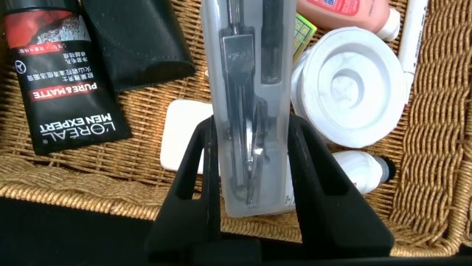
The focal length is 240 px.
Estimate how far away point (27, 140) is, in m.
0.196
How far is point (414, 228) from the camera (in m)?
0.219
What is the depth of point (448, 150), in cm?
21.0
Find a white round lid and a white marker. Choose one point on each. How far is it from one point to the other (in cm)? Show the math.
White round lid: pixel (351, 92), depth ≈ 22.2 cm
White marker: pixel (411, 35), depth ≈ 23.9 cm
Gap in the image plane ≈ 9.3 cm
Depth gap = 23.9 - 22.2 = 1.7 cm
Total distance = sqrt(gap in the image plane^2 + depth gap^2) = sqrt(9.3^2 + 1.7^2) = 9.5 cm
